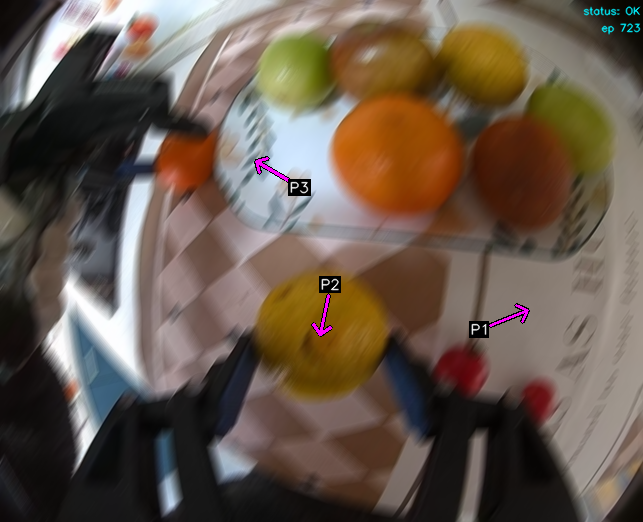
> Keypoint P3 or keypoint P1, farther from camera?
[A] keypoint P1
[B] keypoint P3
[B]
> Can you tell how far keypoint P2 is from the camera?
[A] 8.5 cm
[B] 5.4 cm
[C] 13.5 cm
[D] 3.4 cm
[A]
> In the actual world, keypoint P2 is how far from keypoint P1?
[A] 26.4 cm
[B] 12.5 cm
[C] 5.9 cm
[B]
